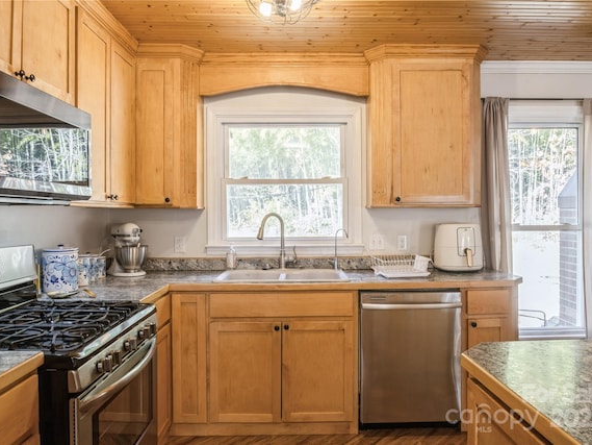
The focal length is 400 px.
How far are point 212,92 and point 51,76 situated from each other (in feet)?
3.85

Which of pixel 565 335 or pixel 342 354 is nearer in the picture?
pixel 342 354

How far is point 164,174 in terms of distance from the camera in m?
2.58

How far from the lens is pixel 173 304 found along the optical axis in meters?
2.28

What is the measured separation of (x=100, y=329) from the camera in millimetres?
1368

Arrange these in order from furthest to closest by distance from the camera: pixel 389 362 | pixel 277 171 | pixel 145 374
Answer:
pixel 277 171 → pixel 389 362 → pixel 145 374

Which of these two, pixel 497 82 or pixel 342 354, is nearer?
pixel 342 354

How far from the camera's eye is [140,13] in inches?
86.4

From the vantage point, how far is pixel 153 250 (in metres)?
2.88

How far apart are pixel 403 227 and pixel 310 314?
41.6 inches

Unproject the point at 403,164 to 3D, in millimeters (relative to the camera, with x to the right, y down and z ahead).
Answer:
(700, -380, 2614)

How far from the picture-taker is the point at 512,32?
8.00ft

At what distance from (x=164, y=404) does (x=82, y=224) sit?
1.20 m

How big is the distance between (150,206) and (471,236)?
2110 mm

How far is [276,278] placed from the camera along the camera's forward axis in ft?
8.72

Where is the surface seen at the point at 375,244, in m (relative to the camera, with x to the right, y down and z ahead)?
(0.57, 0.16, 2.91)

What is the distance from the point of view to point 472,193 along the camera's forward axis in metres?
2.63

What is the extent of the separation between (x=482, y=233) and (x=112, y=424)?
8.42 feet

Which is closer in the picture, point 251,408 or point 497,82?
point 251,408

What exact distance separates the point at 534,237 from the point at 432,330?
1.31 meters

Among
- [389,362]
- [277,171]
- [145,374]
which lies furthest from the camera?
[277,171]

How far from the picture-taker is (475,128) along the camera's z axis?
2.62 meters

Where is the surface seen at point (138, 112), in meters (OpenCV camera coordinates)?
(-1.01, -0.71, 2.57)
